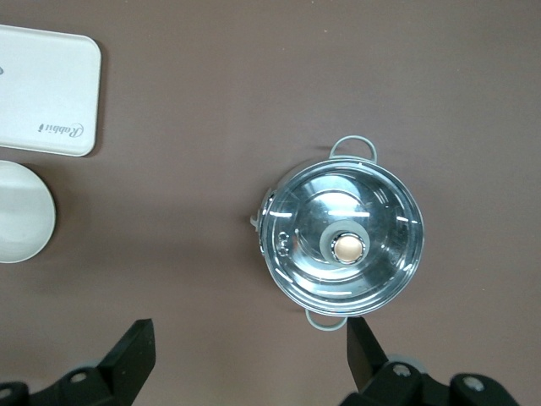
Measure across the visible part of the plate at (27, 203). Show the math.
Physical size ≈ 17.8 cm
Edges: (27, 168), (27, 259)
Apparent size = 259 - 168 = 91 px
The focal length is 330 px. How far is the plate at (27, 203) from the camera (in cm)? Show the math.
Depth = focal length * physical size / apparent size = 330 * 17.8 / 91 = 64.5 cm
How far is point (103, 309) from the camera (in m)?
0.662
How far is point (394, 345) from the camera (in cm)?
64.5
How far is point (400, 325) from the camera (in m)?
0.640
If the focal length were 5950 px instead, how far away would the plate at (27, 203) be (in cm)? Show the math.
Depth = focal length * physical size / apparent size = 5950 * 17.8 / 91 = 1163.8 cm
